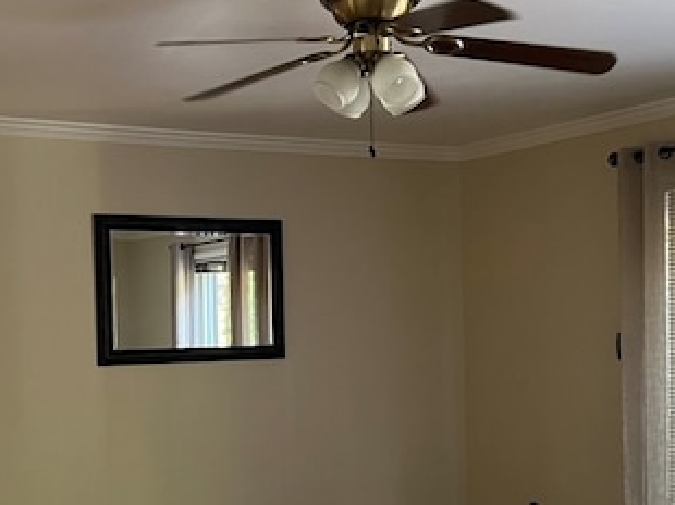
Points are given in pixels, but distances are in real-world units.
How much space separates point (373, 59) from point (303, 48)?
2.98ft

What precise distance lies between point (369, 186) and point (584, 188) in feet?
3.68

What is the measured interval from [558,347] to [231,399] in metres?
1.60

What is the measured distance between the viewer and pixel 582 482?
5.29 meters

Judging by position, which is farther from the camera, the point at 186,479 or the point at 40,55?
the point at 186,479

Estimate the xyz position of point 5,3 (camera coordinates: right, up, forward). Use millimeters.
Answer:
(-900, 673, 3044)

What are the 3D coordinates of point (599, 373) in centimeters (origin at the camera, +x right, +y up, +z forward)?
(121, -56, 520)

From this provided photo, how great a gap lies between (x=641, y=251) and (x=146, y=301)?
86.6 inches

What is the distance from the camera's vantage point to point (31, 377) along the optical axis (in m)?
4.83

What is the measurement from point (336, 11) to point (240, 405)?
2838 millimetres

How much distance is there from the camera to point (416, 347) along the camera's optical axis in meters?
5.95

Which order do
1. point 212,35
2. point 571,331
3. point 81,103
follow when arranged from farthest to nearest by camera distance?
point 571,331 → point 81,103 → point 212,35

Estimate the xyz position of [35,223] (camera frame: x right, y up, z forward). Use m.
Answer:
(-1.33, 0.13, 4.87)

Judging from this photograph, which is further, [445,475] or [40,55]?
[445,475]

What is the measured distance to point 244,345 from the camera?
5.41m

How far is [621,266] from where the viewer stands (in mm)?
4983

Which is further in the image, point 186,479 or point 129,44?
point 186,479

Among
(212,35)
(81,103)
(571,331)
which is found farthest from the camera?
(571,331)

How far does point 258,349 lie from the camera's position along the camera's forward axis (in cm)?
544

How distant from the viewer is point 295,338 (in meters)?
5.56

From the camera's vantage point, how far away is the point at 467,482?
6.05 metres

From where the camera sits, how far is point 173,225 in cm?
521

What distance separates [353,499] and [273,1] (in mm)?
3251
